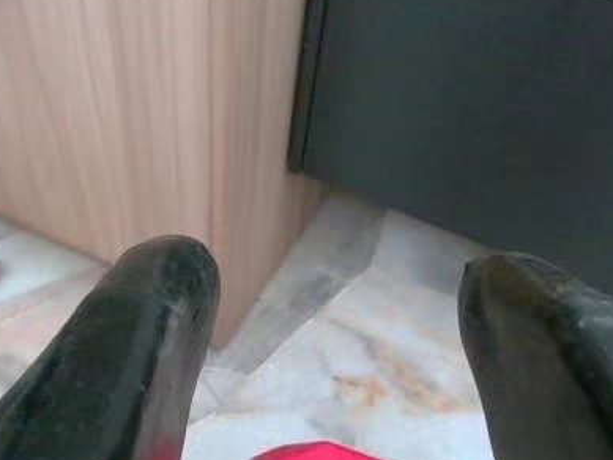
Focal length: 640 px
Based on this photo, what's the distance between the surface at (580,372) and the surface at (375,249), in cm?
Answer:
approx. 103.0cm
In this picture, how far from the camera is the surface at (566,29), in cm?
Answer:
approx. 60.3cm
What depth would a depth sensor at the camera report for the surface at (60,300), in cm?
Answer:
approx. 92.9cm
